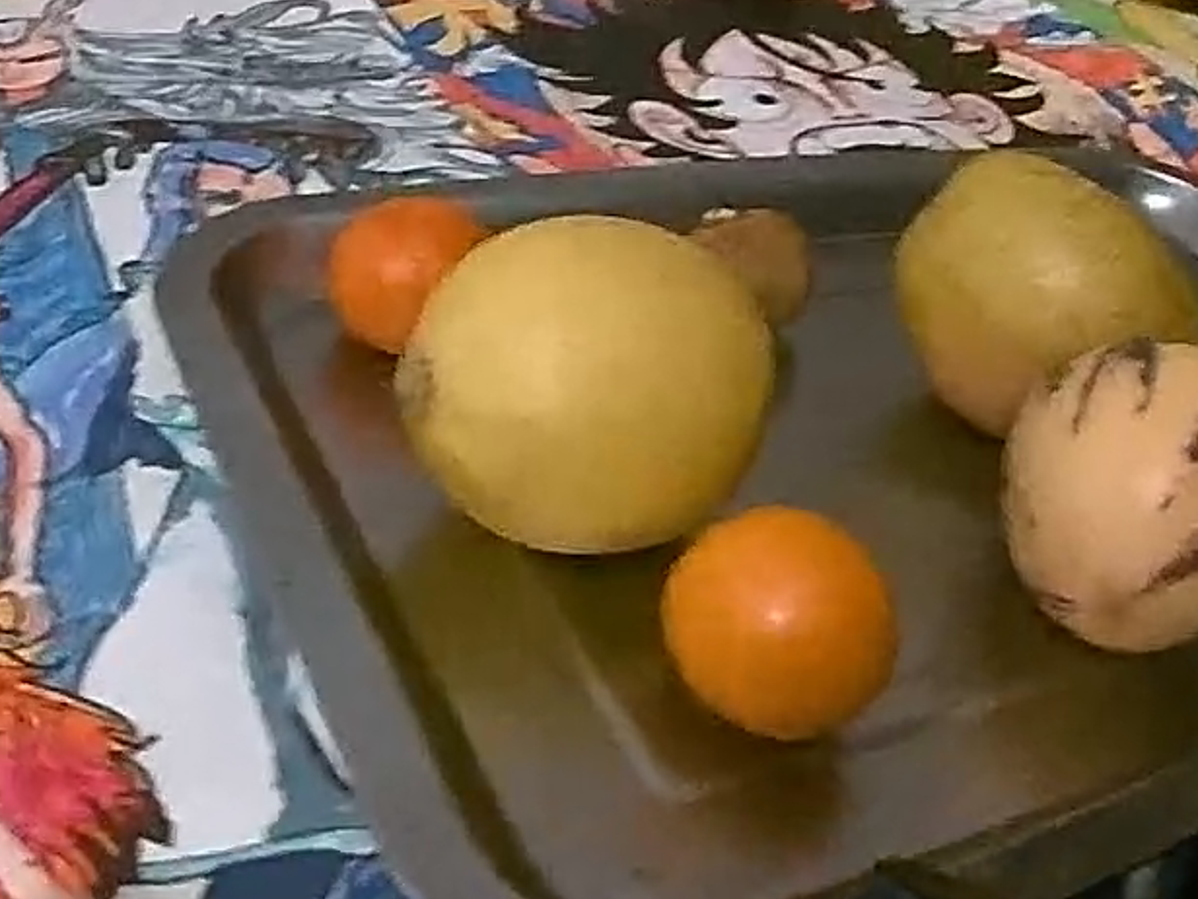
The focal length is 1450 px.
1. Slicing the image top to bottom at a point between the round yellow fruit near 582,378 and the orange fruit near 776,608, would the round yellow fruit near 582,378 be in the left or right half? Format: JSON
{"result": "left"}
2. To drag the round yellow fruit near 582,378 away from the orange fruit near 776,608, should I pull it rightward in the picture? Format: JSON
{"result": "no"}
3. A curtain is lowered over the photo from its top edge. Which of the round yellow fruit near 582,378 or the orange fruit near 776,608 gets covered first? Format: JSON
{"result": "the round yellow fruit"}
